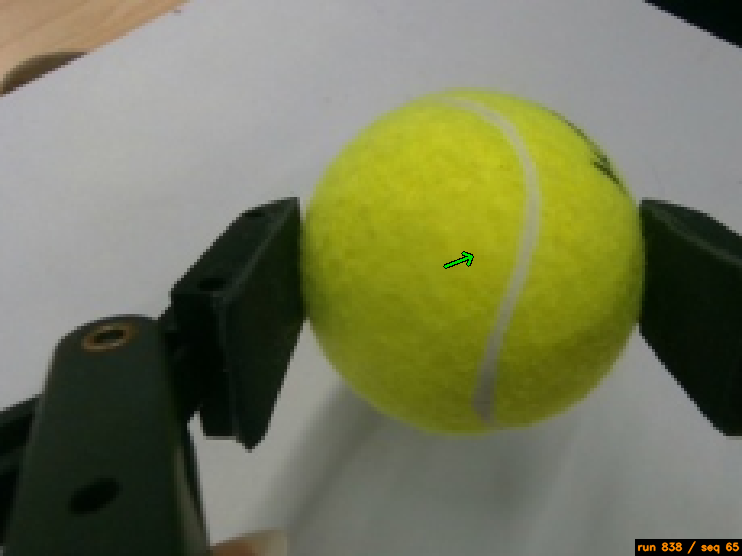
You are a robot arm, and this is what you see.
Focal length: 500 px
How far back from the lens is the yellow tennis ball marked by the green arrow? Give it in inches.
2.6
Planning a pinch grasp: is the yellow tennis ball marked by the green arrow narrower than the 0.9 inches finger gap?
no
